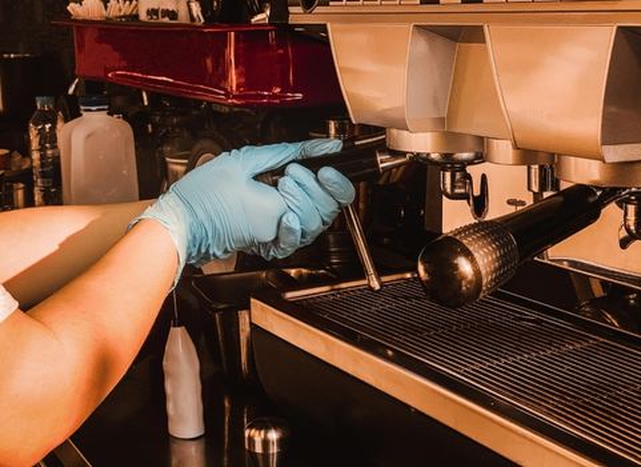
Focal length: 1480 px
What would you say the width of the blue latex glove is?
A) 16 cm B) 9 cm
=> B
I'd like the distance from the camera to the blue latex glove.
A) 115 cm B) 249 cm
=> A
